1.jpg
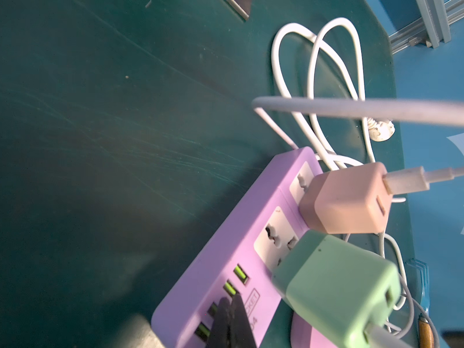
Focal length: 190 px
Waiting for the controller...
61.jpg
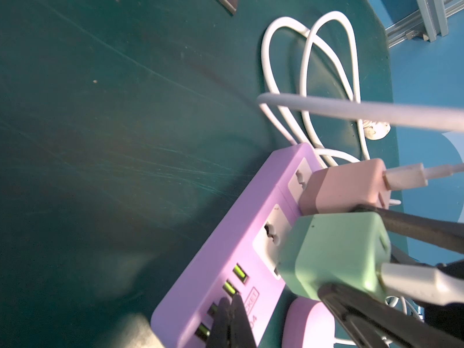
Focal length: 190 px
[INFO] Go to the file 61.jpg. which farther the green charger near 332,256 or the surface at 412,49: the surface at 412,49
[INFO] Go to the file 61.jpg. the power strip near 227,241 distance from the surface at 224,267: 0.017 meters
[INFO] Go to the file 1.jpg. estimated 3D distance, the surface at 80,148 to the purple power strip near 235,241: 0.088 meters
